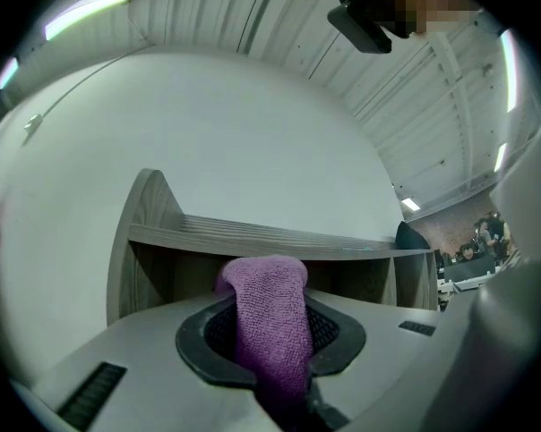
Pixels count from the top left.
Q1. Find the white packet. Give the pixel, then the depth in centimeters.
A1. The camera can't see the white packet from here.

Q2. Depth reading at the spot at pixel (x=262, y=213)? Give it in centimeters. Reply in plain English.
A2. Measured from the camera, the spot at pixel (x=262, y=213) is 26cm away.

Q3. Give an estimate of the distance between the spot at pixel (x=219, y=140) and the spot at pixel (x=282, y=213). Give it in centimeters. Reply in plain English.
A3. The spot at pixel (x=219, y=140) and the spot at pixel (x=282, y=213) are 23cm apart.

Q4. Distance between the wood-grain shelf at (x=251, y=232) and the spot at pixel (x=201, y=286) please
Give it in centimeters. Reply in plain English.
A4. As the crow flies, the wood-grain shelf at (x=251, y=232) to the spot at pixel (x=201, y=286) is 12cm.

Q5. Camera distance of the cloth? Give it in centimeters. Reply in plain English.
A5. From where the picture was taken, the cloth is about 7cm away.

